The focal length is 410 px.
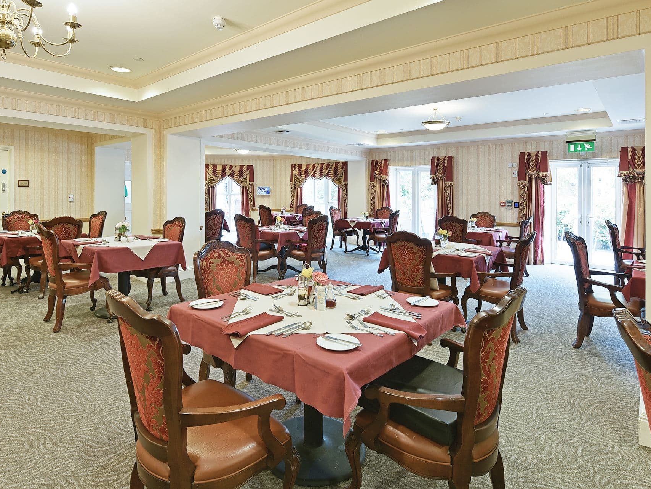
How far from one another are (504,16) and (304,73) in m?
2.24

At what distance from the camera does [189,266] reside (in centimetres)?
731

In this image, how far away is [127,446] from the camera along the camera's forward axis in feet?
7.54

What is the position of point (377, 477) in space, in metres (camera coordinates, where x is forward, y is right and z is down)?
(2.08, 0.26, 1.17)

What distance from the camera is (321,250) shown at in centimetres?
721

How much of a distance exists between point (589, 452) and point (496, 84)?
287 cm

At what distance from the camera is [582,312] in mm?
3981

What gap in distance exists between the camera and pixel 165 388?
1.37 meters

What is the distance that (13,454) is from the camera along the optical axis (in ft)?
7.24

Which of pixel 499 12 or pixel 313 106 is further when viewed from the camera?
pixel 313 106

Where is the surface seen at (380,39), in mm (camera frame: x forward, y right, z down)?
(3643, 482, -1801)

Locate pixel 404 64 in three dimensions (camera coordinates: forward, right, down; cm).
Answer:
(394, 75, -171)

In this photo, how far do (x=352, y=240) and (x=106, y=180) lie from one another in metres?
6.99

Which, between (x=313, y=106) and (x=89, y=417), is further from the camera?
(x=313, y=106)

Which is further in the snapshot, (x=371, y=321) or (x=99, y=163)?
(x=99, y=163)

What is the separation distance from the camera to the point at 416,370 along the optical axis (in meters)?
2.07

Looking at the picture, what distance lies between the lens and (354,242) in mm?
12770

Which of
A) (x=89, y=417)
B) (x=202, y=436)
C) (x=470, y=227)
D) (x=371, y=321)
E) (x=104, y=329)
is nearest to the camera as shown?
(x=202, y=436)

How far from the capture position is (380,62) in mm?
4093

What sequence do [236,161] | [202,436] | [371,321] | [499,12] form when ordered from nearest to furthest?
1. [202,436]
2. [371,321]
3. [499,12]
4. [236,161]

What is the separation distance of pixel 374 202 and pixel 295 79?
739 cm

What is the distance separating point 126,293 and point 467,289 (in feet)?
13.6

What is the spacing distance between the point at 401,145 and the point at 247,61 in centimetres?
721
